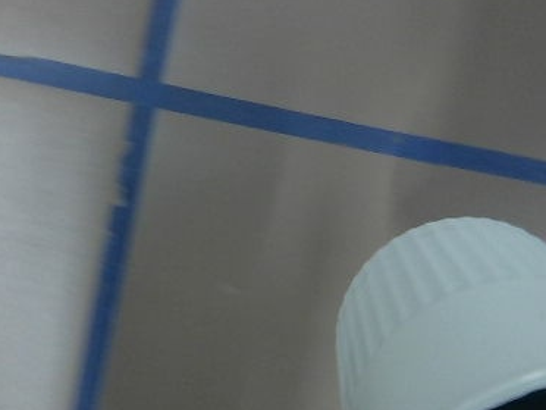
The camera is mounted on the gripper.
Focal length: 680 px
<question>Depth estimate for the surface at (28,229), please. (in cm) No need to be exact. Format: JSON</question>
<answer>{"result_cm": 28}</answer>
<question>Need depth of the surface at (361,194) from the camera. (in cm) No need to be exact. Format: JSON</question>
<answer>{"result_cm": 28}</answer>
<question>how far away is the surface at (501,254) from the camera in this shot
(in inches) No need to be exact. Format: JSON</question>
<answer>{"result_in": 6}</answer>
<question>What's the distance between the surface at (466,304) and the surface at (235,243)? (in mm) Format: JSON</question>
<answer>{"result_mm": 153}</answer>
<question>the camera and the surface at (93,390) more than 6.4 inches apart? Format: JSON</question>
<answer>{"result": true}</answer>
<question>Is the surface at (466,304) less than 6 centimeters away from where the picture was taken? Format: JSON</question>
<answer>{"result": false}</answer>
